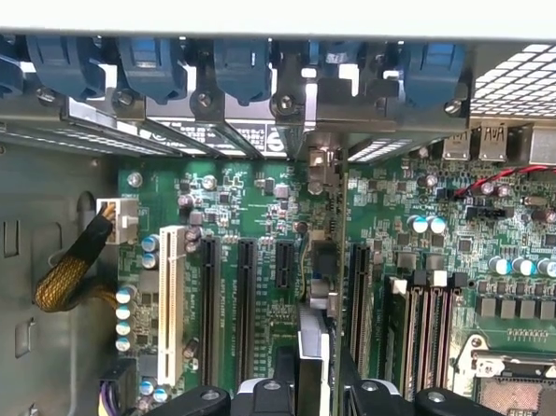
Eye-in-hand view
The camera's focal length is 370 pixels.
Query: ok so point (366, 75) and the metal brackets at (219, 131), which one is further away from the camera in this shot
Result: the metal brackets at (219, 131)
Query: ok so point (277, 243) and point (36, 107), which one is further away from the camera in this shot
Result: point (277, 243)
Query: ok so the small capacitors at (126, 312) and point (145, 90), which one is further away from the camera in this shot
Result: the small capacitors at (126, 312)
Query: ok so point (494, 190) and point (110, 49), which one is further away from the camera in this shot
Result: point (494, 190)
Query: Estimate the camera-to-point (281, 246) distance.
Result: 198 mm
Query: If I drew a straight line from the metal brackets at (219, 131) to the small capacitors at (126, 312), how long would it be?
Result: 141 mm
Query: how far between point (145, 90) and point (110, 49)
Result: 15 mm
